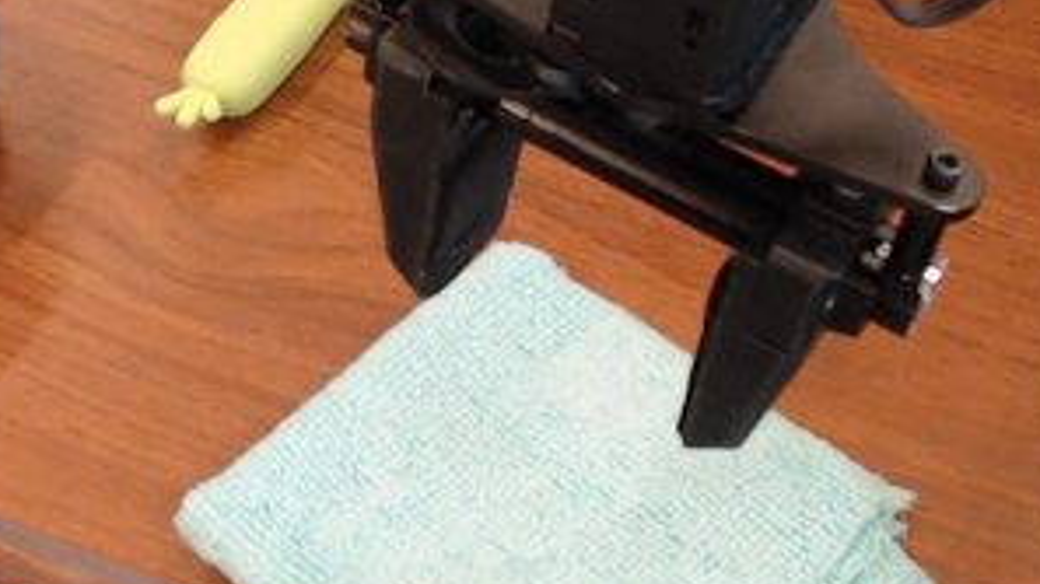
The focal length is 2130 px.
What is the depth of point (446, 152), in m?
0.332
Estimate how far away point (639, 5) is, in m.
0.296
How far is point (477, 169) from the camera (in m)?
0.350
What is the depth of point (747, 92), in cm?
30.5
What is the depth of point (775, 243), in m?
0.306
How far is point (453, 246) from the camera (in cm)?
35.8
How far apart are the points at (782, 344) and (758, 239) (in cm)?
1.7
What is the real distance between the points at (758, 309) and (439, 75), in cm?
6.0
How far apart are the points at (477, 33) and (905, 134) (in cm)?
6.9
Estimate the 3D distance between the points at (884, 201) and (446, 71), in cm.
6.9
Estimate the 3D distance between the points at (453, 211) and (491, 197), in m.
0.016
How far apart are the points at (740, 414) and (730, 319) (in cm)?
2.0
